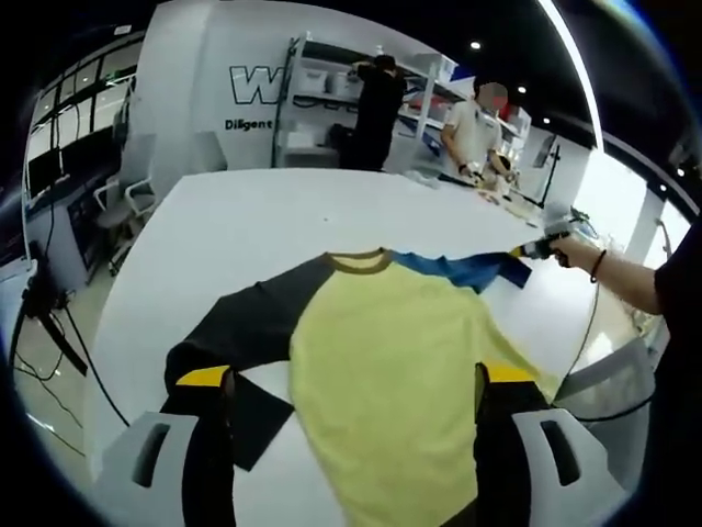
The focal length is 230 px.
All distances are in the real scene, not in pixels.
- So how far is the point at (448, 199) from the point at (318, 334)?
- 98.1 centimetres
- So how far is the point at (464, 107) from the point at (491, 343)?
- 171.2 centimetres
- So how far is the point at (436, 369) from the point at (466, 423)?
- 8.3 centimetres
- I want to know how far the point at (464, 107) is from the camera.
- 129.0 centimetres
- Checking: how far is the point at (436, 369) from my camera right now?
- 25.8 centimetres
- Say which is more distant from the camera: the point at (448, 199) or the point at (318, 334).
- the point at (448, 199)
